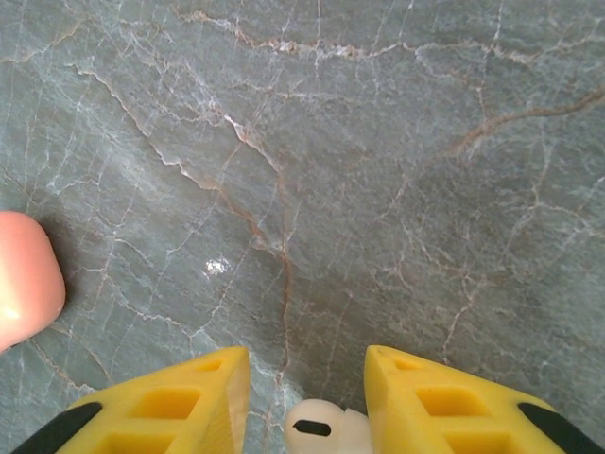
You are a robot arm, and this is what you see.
What's the camera depth reading for the white earbud @ (326, 430) (mm)?
About 88 mm.
What's the camera depth reading for the spot at pixel (293, 54) (mm)?
About 97 mm.
What's the camera depth reading for the spot at pixel (195, 213) (mm)?
About 112 mm.
What's the camera depth reading for the spot at pixel (455, 305) (mm)?
About 86 mm.
What's the camera depth reading for the spot at pixel (246, 189) (mm)?
About 105 mm.
